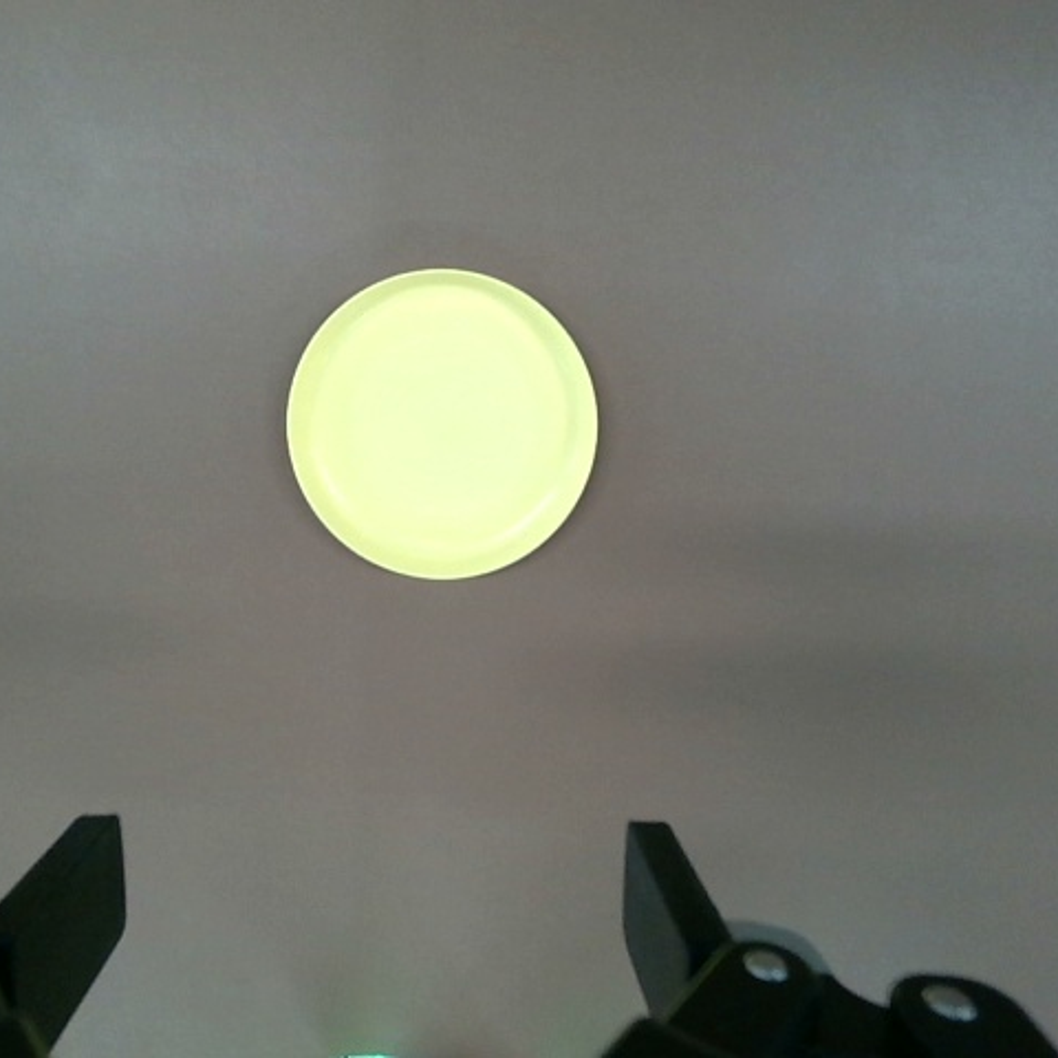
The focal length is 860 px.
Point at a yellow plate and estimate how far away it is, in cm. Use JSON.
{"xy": [441, 402], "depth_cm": 52.1}
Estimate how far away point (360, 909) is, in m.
0.605
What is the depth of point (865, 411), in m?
0.512
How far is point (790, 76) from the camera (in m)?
0.473
